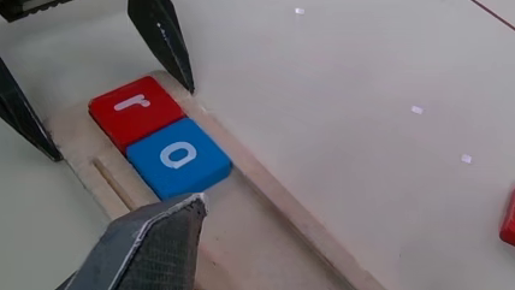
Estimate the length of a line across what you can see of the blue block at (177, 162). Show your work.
Actual size ≈ 3.2 cm
Endpoints: (145, 180), (213, 142)
Apparent size = √((213 − 145)² + (180 − 142)²) = 78 px
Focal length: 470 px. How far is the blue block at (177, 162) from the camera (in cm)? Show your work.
Depth = focal length × actual size / apparent size = 470 × 3.2 / 78 = 19.3 cm
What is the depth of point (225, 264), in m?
0.174
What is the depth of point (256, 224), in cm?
18.5
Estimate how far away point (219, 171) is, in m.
0.193
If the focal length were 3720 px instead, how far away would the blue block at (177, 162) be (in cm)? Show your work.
Depth = focal length × actual size / apparent size = 3720 × 3.2 / 78 = 152.6 cm
